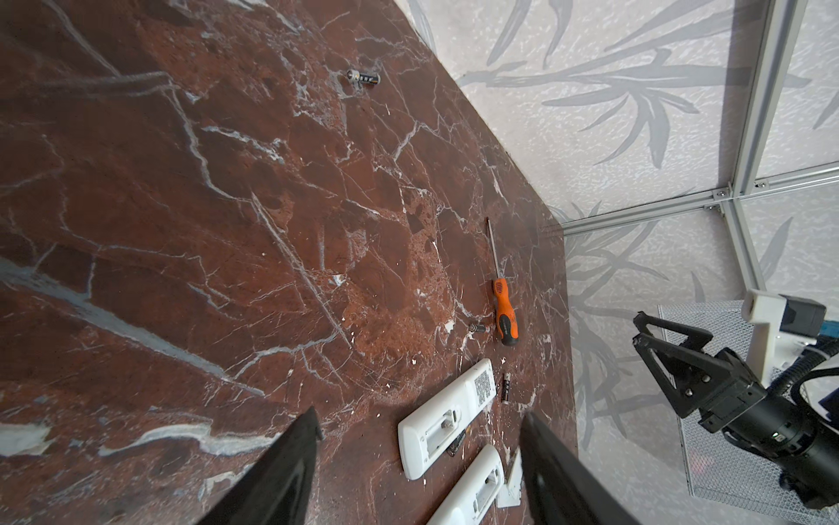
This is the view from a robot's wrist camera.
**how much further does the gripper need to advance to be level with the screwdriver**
0.322m

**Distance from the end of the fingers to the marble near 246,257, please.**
0.173m

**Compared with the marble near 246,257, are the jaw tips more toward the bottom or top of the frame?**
bottom

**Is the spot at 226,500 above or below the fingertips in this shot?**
below

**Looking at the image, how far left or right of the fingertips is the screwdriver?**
right by 0.145m

